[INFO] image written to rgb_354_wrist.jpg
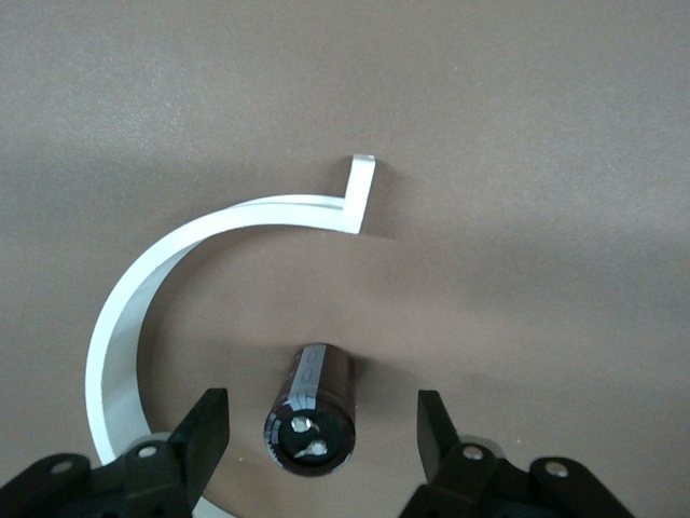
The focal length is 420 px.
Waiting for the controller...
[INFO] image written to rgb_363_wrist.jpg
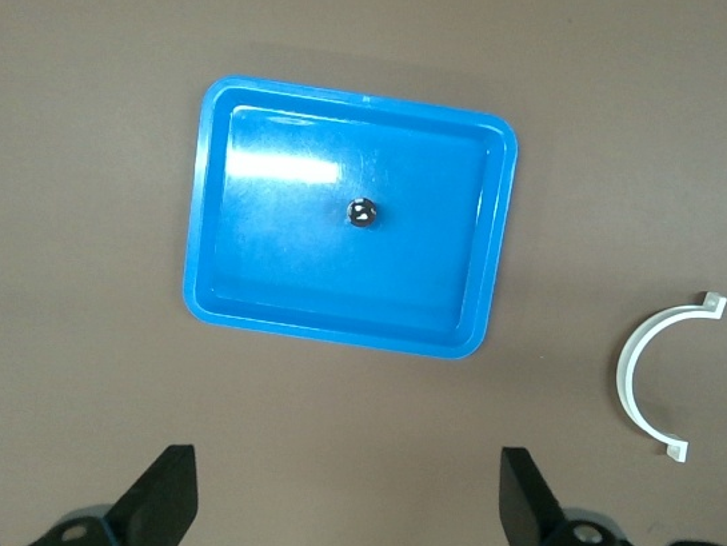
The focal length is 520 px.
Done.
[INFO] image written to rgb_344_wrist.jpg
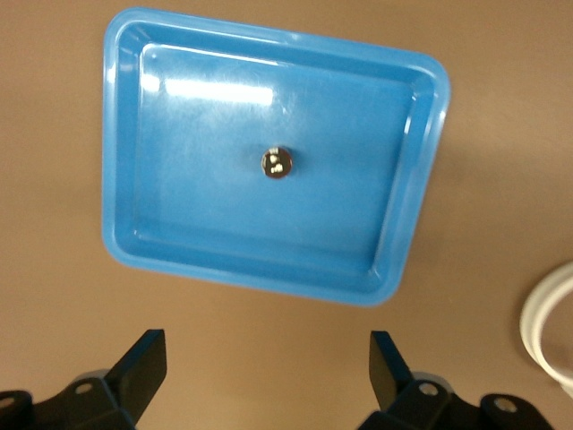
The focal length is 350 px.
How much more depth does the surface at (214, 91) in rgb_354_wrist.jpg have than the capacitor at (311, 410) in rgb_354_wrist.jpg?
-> 2.7 cm
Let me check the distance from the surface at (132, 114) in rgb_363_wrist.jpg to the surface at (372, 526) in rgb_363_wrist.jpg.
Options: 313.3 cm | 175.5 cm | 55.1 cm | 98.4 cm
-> 55.1 cm
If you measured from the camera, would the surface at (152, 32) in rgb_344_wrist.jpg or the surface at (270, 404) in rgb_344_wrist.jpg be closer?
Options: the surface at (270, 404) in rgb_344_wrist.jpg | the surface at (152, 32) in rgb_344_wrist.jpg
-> the surface at (152, 32) in rgb_344_wrist.jpg
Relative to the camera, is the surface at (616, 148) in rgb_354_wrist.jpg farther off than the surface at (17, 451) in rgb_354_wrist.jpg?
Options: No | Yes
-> No
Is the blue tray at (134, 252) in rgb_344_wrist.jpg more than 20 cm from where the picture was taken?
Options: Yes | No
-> Yes
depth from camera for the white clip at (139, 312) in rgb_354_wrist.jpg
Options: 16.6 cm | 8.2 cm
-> 16.6 cm
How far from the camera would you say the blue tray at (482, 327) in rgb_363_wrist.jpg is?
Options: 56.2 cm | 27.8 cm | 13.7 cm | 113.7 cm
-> 56.2 cm
